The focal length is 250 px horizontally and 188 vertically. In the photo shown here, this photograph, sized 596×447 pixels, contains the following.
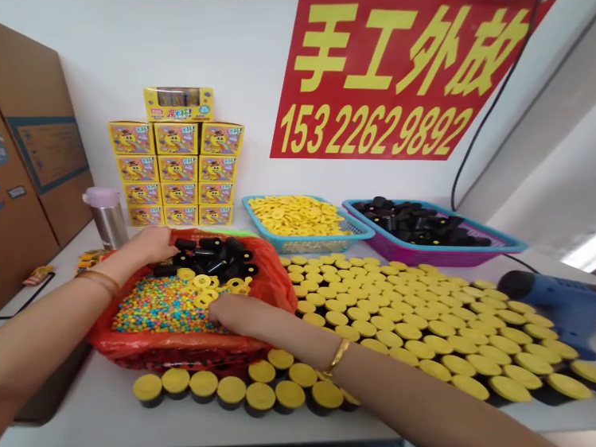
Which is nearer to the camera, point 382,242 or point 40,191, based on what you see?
point 40,191

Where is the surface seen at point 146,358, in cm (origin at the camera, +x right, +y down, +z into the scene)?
(-18.6, 23.3, 26.1)

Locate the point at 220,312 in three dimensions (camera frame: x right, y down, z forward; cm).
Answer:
(-9.3, 15.1, 29.5)

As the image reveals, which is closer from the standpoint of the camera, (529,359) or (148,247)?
(148,247)

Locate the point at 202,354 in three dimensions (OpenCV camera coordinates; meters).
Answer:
(-0.114, 0.222, 0.280)

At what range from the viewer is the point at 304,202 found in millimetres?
795

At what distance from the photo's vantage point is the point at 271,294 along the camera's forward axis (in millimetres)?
378

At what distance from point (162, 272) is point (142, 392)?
27.5 centimetres

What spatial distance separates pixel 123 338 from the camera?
22.6 centimetres

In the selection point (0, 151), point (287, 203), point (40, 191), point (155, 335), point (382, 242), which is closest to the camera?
point (155, 335)

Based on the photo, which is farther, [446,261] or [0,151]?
[446,261]

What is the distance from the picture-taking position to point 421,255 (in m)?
0.66

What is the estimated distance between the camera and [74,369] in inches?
9.02

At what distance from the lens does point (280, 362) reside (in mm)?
304

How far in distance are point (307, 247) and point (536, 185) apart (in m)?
0.75

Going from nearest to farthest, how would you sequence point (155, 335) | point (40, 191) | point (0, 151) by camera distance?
1. point (155, 335)
2. point (0, 151)
3. point (40, 191)

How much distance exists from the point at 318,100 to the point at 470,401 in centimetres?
86.8

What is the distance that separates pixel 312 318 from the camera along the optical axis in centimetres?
39.7

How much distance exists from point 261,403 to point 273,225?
1.633 feet

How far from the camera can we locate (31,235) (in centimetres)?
36.7

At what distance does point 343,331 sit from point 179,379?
0.797 feet

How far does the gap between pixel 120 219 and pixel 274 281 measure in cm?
40.6

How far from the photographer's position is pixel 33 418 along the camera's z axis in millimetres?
163
